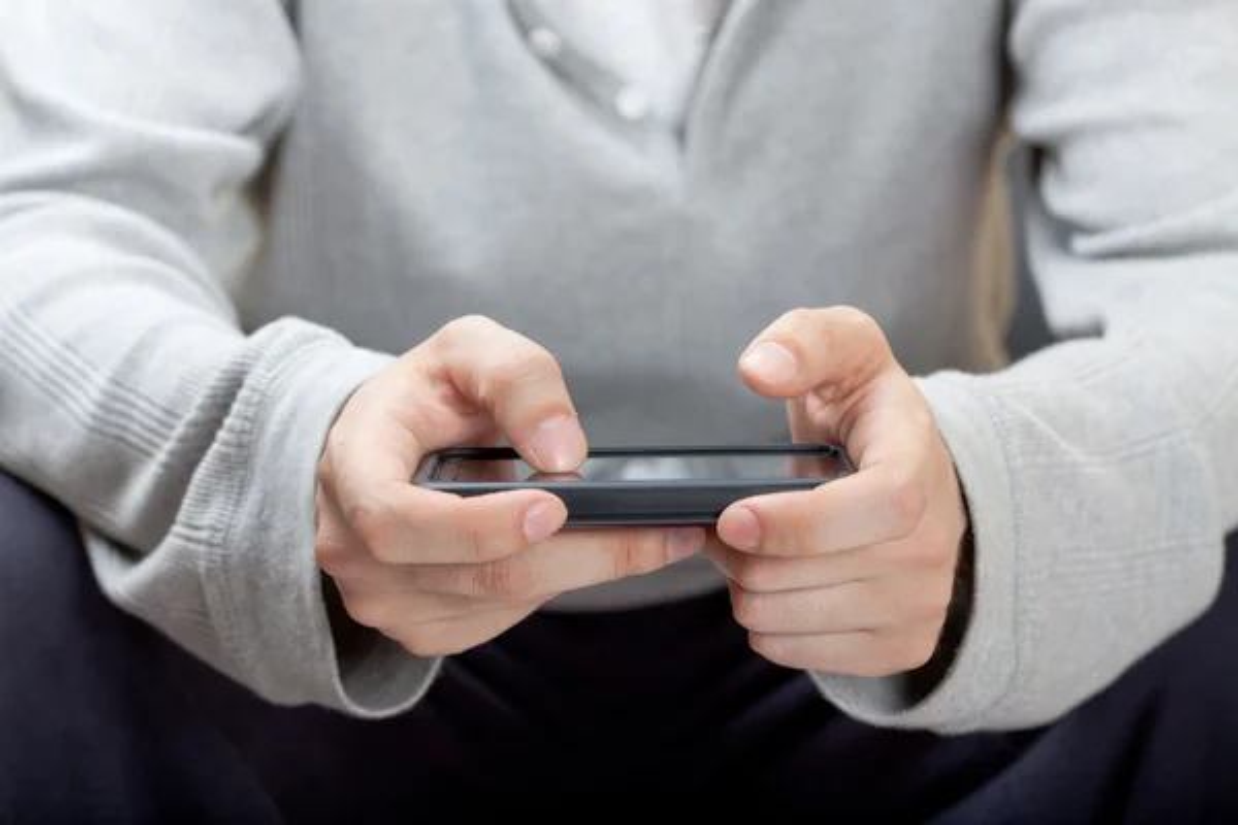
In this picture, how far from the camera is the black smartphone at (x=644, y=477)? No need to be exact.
Approx. 513 millimeters.
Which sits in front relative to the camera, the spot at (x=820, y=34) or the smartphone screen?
The smartphone screen.
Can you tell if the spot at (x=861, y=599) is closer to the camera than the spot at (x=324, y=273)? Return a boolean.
True
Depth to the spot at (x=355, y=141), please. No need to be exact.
Approx. 694 millimeters.
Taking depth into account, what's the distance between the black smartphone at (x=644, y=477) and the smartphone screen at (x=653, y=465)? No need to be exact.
Approx. 60 millimeters.
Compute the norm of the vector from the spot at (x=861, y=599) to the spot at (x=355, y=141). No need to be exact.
Approx. 284 millimeters.
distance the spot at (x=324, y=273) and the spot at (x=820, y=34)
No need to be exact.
Approx. 205 millimeters.
